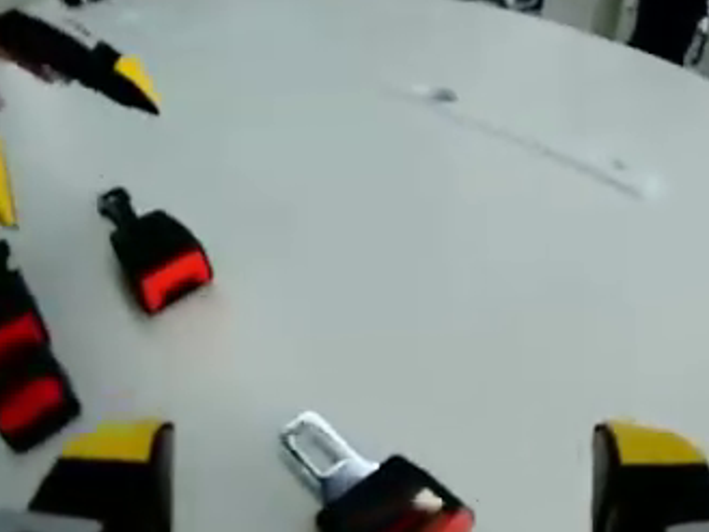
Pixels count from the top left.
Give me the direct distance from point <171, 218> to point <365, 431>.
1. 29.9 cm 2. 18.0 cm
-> 2.
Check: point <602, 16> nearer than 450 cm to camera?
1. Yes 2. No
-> 1.
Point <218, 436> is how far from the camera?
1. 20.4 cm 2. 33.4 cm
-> 1.
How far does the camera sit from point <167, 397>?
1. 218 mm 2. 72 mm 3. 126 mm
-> 1.
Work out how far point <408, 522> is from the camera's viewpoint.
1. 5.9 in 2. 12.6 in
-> 1.
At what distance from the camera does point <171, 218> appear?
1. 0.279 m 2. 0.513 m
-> 1.
